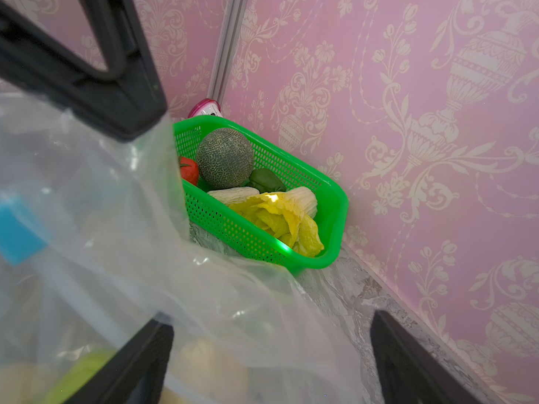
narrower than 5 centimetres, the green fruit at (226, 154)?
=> no
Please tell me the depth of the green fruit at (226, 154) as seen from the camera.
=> 46.7 centimetres
